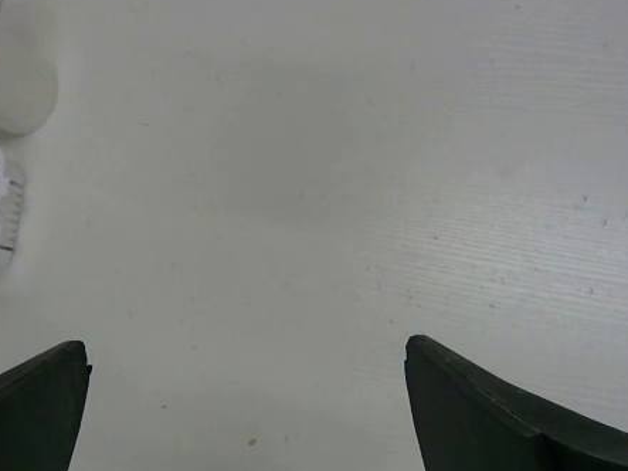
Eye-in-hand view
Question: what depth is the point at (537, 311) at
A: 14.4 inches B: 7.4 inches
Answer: A: 14.4 inches

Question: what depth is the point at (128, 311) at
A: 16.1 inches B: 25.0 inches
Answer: A: 16.1 inches

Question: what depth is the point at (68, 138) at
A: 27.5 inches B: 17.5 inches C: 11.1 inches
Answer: B: 17.5 inches

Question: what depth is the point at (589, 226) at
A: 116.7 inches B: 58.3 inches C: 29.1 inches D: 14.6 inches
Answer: D: 14.6 inches

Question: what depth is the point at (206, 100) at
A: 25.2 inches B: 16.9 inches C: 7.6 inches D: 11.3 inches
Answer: B: 16.9 inches

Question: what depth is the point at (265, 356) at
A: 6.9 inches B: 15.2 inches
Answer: B: 15.2 inches

